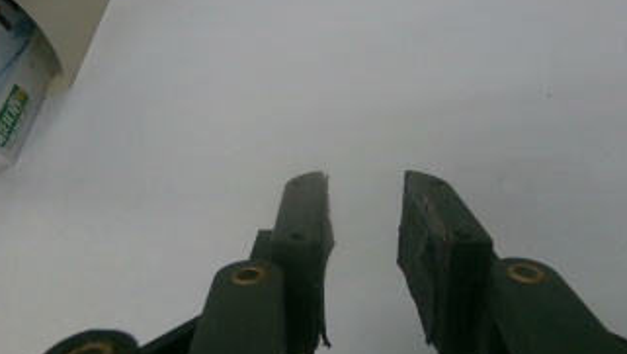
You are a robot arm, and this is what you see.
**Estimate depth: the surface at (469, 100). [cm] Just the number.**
17.9

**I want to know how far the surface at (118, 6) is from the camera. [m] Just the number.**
0.365

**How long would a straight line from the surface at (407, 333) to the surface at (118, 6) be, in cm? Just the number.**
35.8

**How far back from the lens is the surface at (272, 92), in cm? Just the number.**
23.2

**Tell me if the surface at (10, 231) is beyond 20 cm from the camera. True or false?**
true

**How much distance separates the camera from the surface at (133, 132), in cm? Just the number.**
26.5

